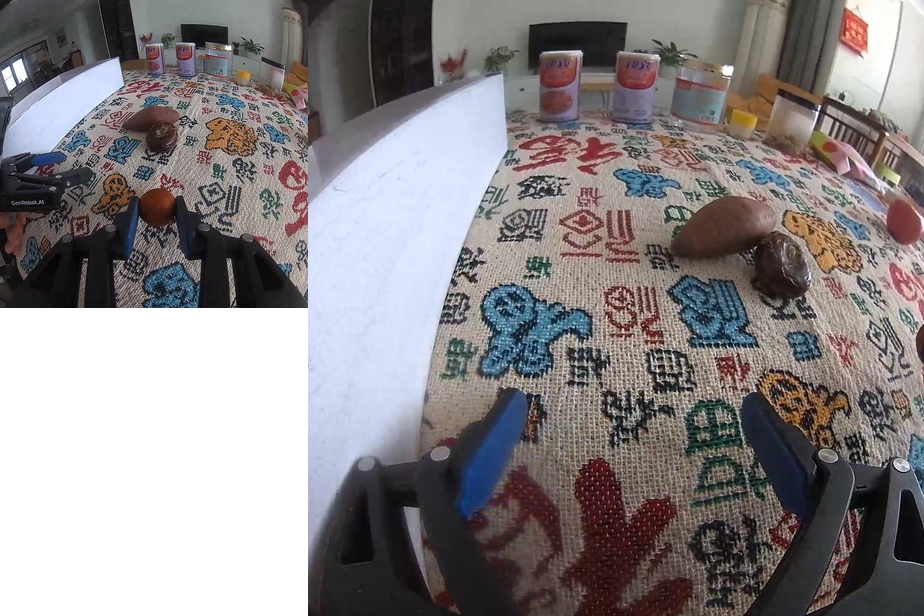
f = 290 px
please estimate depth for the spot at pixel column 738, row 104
About 1580 mm

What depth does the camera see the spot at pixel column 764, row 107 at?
About 1580 mm

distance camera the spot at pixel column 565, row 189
About 235 mm

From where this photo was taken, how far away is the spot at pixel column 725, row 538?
About 83 mm

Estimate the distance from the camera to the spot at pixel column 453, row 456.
About 68 mm

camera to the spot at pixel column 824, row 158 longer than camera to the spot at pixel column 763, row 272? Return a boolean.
True

